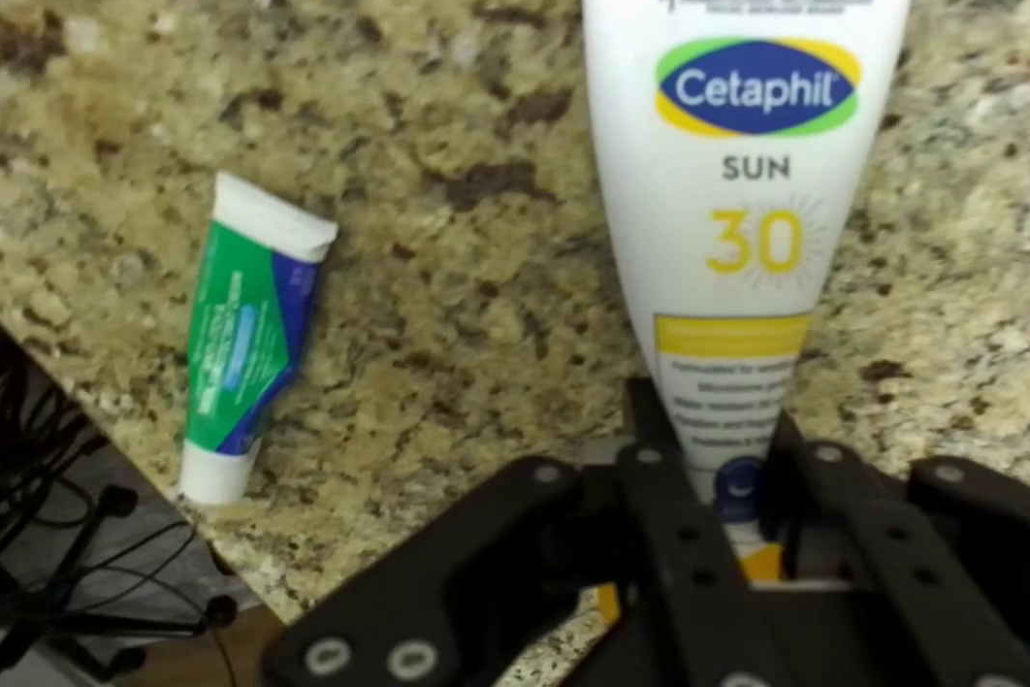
**Calling sorted(objects, key=lambda o: o.y) on pixel coordinates with y pointing down, which is last, the wht Cetaphil tube at (739, 77) or the grn tube at (269, 242)?**
the grn tube

**Tearing strips off a print of this image starting at its bottom, which of the wht Cetaphil tube at (739, 77) or the grn tube at (269, 242) is torn away first?**
the grn tube

**If you tore the picture into two strips with a vertical tear separating the grn tube at (269, 242) from the wht Cetaphil tube at (739, 77), which strip would the grn tube at (269, 242) be on, the right or left strip?**
left

**Which side edge of the image is the wht Cetaphil tube at (739, 77) not nearer to than the grn tube at (269, 242), right or left?**
left

**In a nearest-first ordering of the grn tube at (269, 242) and the wht Cetaphil tube at (739, 77) by distance from the camera, would placing the wht Cetaphil tube at (739, 77) second be correct or wrong?**
wrong

